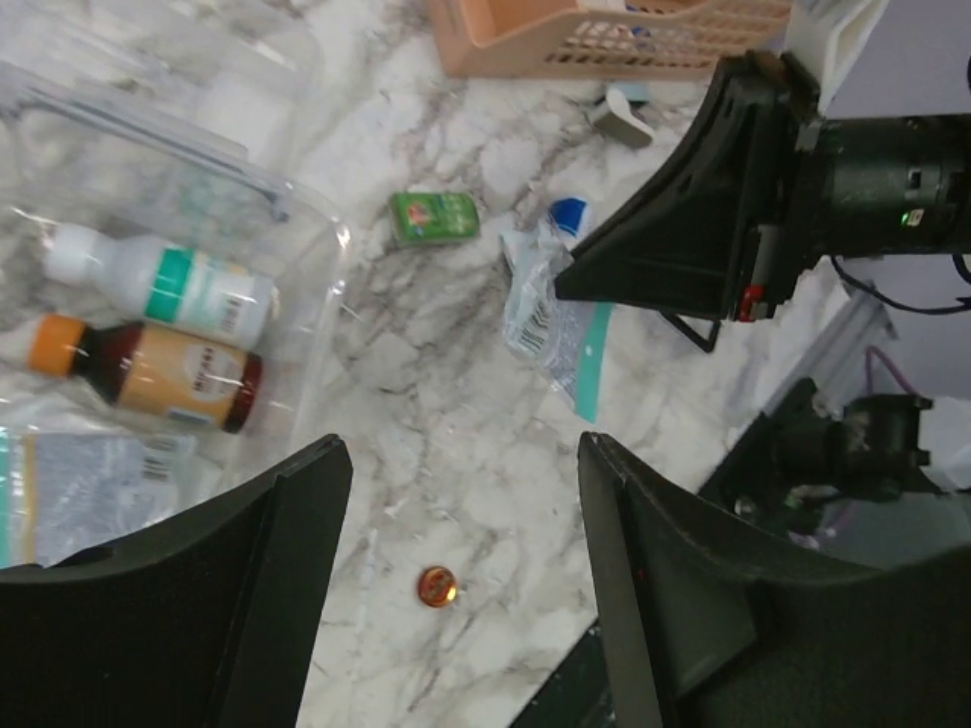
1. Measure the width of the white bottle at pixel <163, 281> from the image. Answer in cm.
3.9 cm.
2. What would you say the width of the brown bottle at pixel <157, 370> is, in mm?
41 mm.
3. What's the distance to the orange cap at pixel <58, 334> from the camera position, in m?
0.270 m.
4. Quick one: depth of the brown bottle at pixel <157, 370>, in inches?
11.1 in.
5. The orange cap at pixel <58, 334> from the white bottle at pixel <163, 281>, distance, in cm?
5.0 cm.
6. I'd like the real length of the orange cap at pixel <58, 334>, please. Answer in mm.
28 mm.
